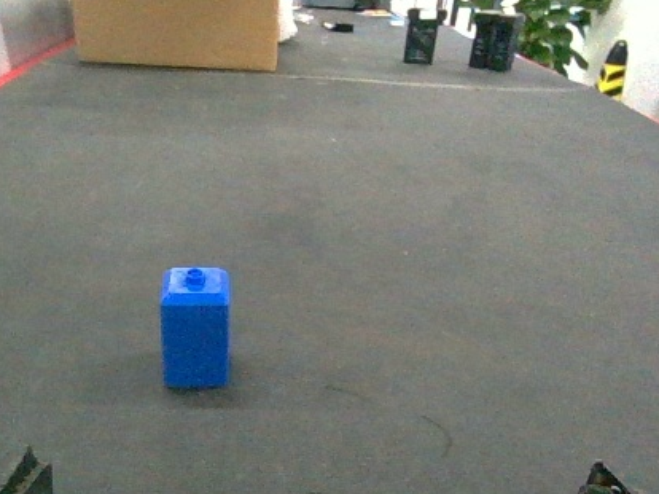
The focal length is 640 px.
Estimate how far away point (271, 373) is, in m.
0.464
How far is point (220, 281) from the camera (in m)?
0.430
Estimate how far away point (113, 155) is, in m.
0.893
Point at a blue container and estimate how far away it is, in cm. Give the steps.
Pixel: (196, 292)
Edge pixels: (195, 268), (195, 388)
Size in pixels = 388 - 268 = 120 px
Real size: about 8.2 cm
Distance from the camera = focal length * real size / size in pixels = 640 * 8.2 / 120 = 43.7 cm
